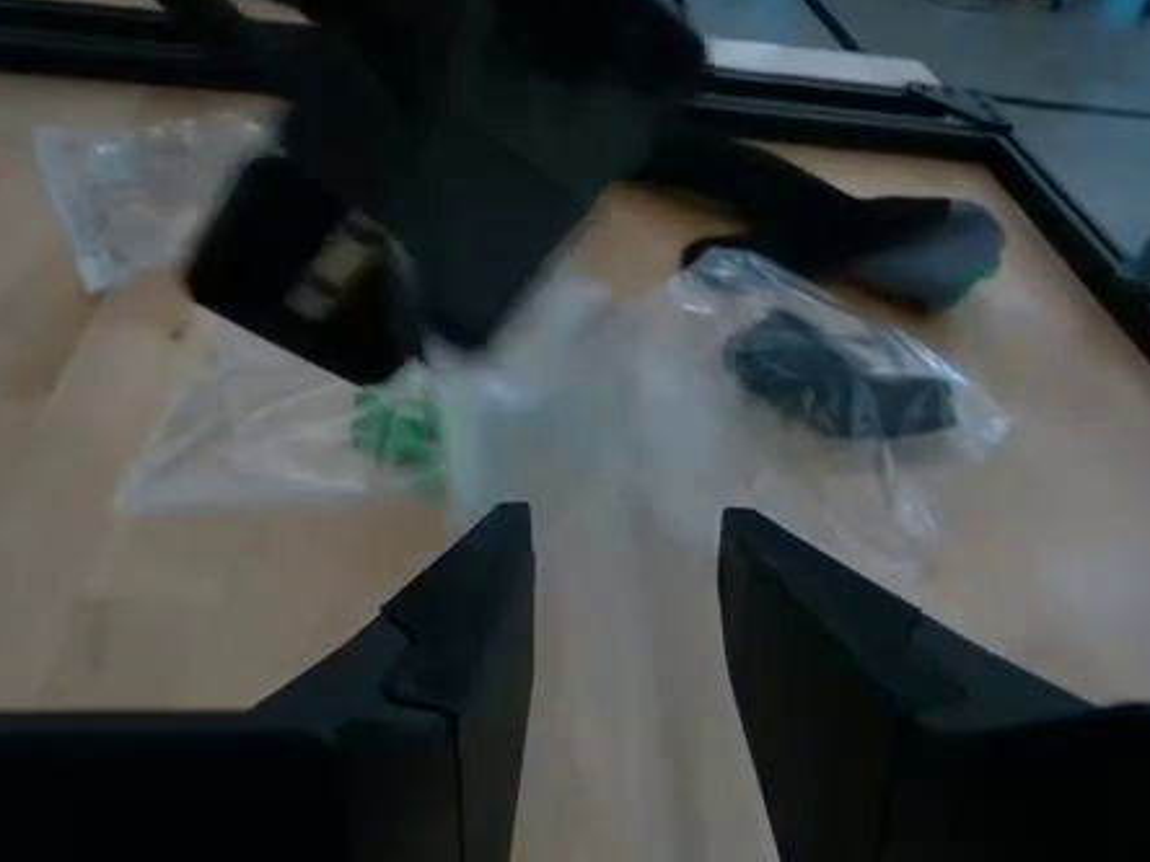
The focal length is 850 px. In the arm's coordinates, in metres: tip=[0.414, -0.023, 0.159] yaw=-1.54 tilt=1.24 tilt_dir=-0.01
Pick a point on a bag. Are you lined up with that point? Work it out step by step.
Bag: pixel (591, 436)
Where the gripper would land if lowered vertically: below the picture
Error right in the picture: about 0.029 m
Error up in the picture: about 0.178 m
Picture right, in the arm's axes = (cos(yaw), sin(yaw)) = (cos(-1.54), sin(-1.54)) = (0.031, -1.000)
Picture up, in the arm's axes = (-sin(yaw), cos(yaw)) = (1.000, 0.031)
Move = error right * picture right + error up * picture up = 0.029 * (0.031, -1.000) + 0.178 * (1.000, 0.031) = (0.179, -0.023) m
Goal = tip + move = (0.414, -0.023) + (0.179, -0.023) = (0.593, -0.046) m
Length of the move = sqrt(0.179^2 + (-0.023)^2) = 0.180 m
Lined up (within 0.02 m)? 0.180 >= 0.02, so no
